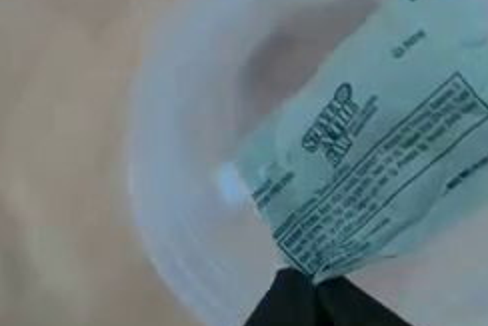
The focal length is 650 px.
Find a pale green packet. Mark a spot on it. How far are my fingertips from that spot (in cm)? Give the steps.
Where the fingertips would meet: pixel (303, 290), depth ≈ 11.0 cm
Pale green packet: pixel (423, 123), depth ≈ 10.5 cm
Forward = object depth - fingertip depth = 10.5 - 11.0 = -0.5 cm
Right of the fingertips ≈ 1.9 cm
Down from the fingertips ≈ -2.8 cm
Total distance = sqrt(forward^2 + right^2 + down^2) = sqrt((-0.5)^2 + 1.9^2 + (-2.8)^2) = 3.4 cm
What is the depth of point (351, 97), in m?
0.108
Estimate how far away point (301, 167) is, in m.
0.115
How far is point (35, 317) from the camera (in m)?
0.237
